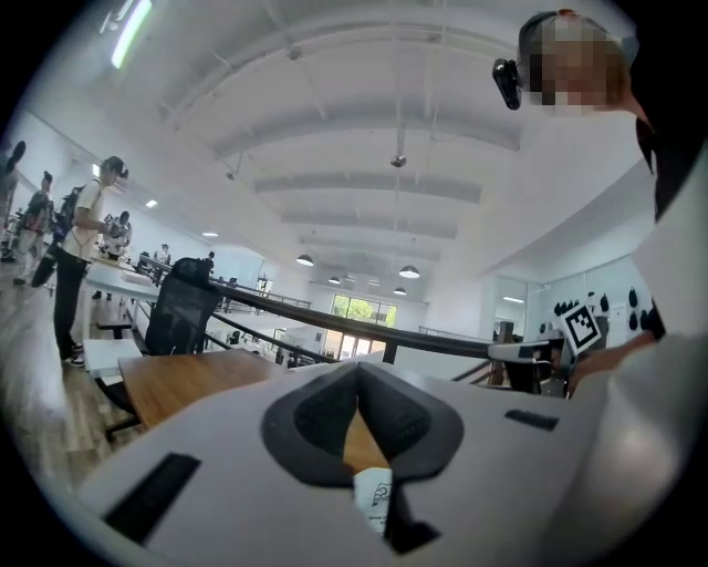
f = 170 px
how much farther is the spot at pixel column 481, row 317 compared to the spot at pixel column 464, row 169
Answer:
0.43 m
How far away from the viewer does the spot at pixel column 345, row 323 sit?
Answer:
0.81 m
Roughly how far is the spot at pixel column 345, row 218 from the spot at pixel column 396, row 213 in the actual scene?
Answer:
1.56 m
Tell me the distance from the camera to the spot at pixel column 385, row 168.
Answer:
2.76 m
